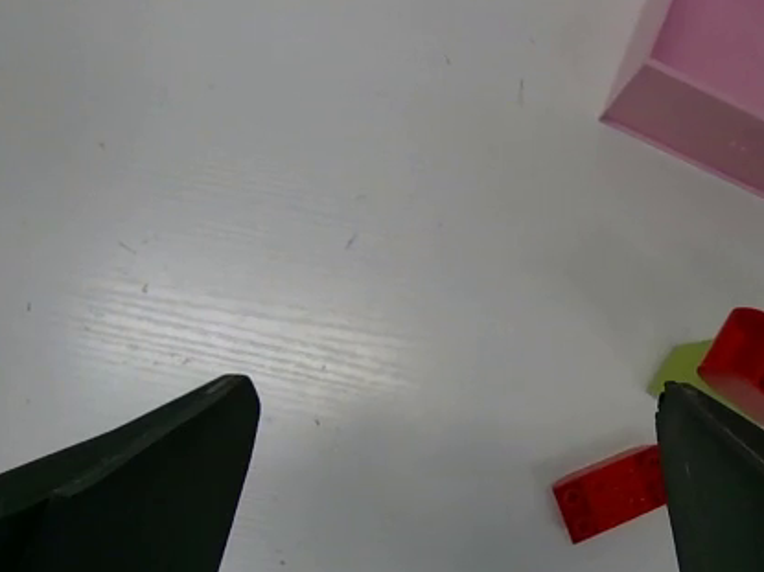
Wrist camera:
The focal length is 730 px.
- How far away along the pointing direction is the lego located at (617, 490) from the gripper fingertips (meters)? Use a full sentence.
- Moving straight along its axis, the tool tip reaches the level of the lego located at (617, 490) after 0.09 m.
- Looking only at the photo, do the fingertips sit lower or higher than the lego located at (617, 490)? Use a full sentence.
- In the photo, the fingertips appear higher than the lego located at (617, 490).
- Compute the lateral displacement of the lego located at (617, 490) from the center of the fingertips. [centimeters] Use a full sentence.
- The lateral shift required before the jaws line up with the lego located at (617, 490) is 8 cm right.
